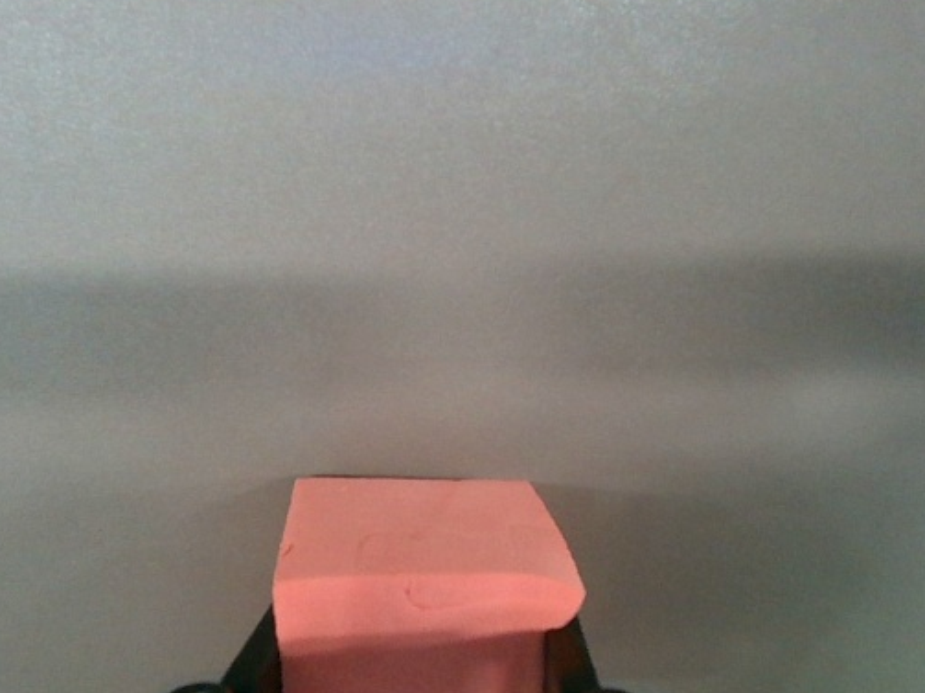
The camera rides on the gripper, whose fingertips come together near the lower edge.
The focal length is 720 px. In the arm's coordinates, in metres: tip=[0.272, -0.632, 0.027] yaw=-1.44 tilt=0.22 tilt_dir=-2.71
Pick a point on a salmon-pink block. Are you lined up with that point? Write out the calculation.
Salmon-pink block: at (418, 653)
Where the gripper would land: (422, 661)
Offset right in the picture ≈ -0.001 m
Offset up in the picture ≈ 0.018 m
Picture right, in the arm's axes = (cos(yaw), sin(yaw)) = (cos(-1.44), sin(-1.44)) = (0.130, -0.991)
Picture up, in the arm's axes = (-sin(yaw), cos(yaw)) = (0.991, 0.130)
Move = offset right × picture right + offset up × picture up = -0.001 × (0.130, -0.991) + 0.018 × (0.991, 0.130) = (0.018, 0.003) m
New position = tip + move = (0.272, -0.632) + (0.018, 0.003) = (0.290, -0.629) m
Distance to move = √(0.018² + 0.003²) = 0.018 m
Lined up (within 0.02 m)? 0.018 < 0.02, so yes
